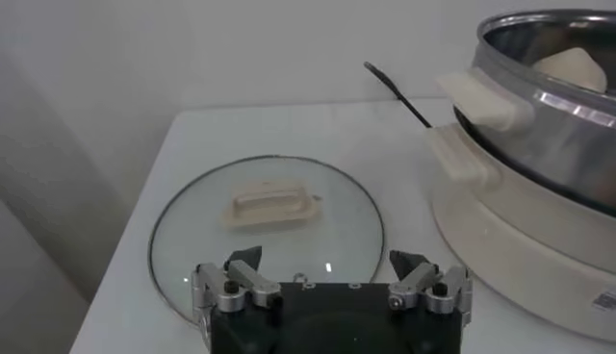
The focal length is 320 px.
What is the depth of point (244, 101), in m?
0.613
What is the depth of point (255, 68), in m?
0.577
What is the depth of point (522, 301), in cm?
29.7
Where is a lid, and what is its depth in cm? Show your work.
Position in the image: (281, 203)
Opposite edges: (148, 255), (375, 205)
Size in pixels = √((375 − 148)² + (255 − 205)²) = 232 px
Physical size ≈ 27.9 cm
Distance = focal length × physical size / size in pixels = 320 × 27.9 / 232 = 38.5 cm
